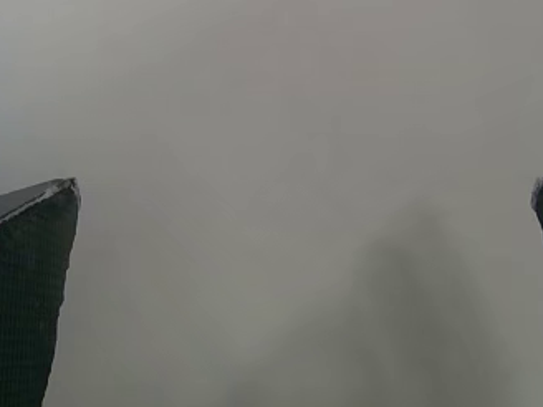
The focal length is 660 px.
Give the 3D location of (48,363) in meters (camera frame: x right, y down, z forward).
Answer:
(-0.029, 0.021, 0.087)

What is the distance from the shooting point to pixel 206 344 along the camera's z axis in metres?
0.117

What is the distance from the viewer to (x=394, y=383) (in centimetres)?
11.4

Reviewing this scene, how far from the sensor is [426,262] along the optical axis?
123mm

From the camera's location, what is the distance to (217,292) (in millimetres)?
123

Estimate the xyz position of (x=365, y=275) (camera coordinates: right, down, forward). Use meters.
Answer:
(0.017, 0.013, 0.124)

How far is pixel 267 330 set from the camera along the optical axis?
12.0 cm

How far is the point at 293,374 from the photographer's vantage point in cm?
11.6

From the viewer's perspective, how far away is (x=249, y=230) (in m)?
0.129

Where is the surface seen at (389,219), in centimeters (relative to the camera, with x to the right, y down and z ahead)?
(2.3, 0.3, 12.9)

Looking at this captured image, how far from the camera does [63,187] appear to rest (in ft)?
0.309

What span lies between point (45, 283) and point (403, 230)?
0.069 m

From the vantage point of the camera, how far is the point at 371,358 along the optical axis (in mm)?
116
